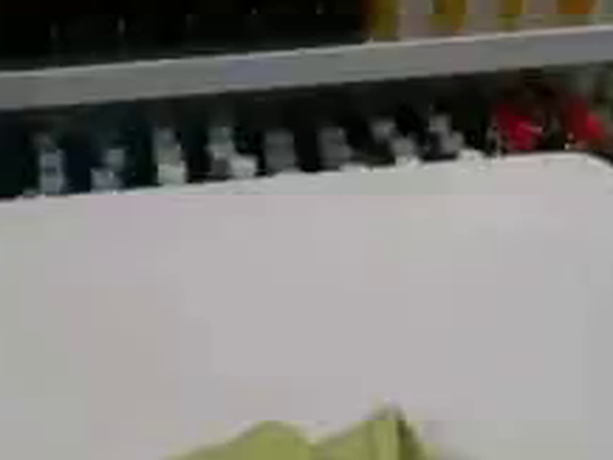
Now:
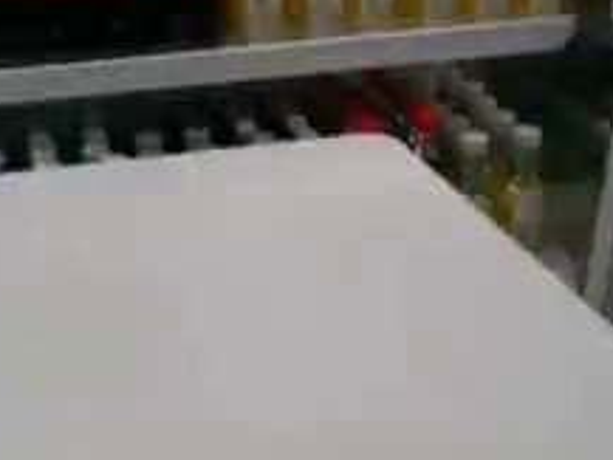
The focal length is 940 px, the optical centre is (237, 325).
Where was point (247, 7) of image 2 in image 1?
out of view
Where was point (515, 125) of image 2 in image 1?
out of view
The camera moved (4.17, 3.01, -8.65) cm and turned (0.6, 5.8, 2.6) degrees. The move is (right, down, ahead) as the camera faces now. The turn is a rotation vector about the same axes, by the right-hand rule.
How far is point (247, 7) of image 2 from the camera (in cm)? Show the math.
Same point in image 1: out of view, so can't triangulate
Depth ≈ 111.1 cm
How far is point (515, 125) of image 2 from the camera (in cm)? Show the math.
Same point in image 1: out of view, so can't triangulate
Depth ≈ 128.9 cm
